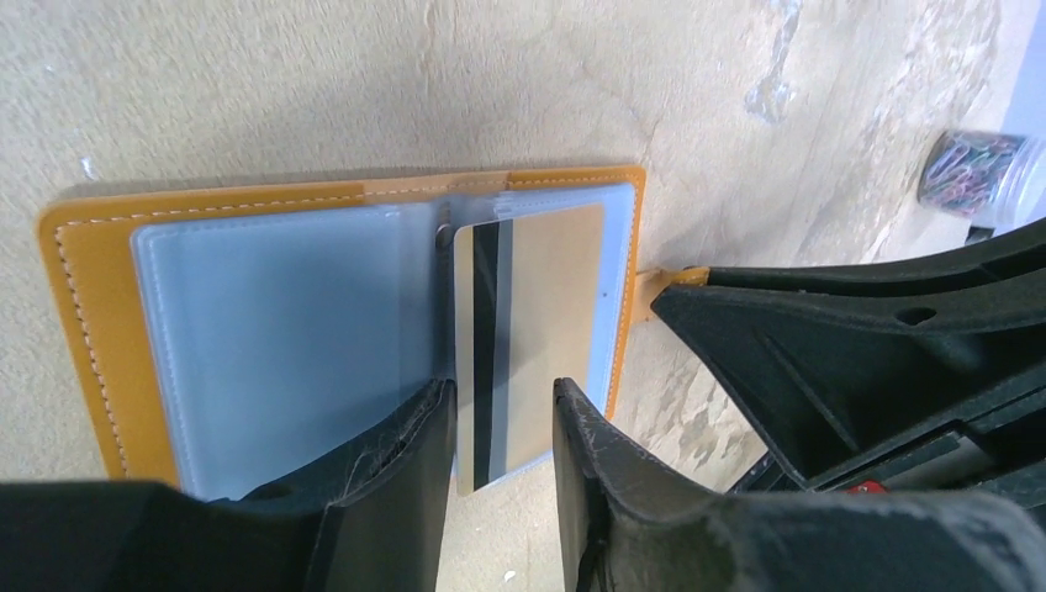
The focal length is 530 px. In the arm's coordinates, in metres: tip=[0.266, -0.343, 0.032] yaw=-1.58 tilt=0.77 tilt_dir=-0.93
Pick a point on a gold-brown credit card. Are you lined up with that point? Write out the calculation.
Gold-brown credit card: pixel (543, 333)
Where the gripper would land if it went straight down: (479, 373)
Gap right in the picture ≈ 0.024 m
Gap up in the picture ≈ 0.006 m
Picture right, in the arm's axes = (cos(yaw), sin(yaw)) = (cos(-1.58), sin(-1.58)) = (-0.009, -1.000)
Picture up, in the arm's axes = (-sin(yaw), cos(yaw)) = (1.000, -0.009)
Move = gap right · picture right + gap up · picture up = 0.024 · (-0.009, -1.000) + 0.006 · (1.000, -0.009) = (0.006, -0.024) m
New position = tip + move = (0.266, -0.343) + (0.006, -0.024) = (0.272, -0.367) m
Distance to move = √(0.006² + (-0.024)²) = 0.025 m
Lined up (within 0.02 m)? 0.025 ≥ 0.02, so no
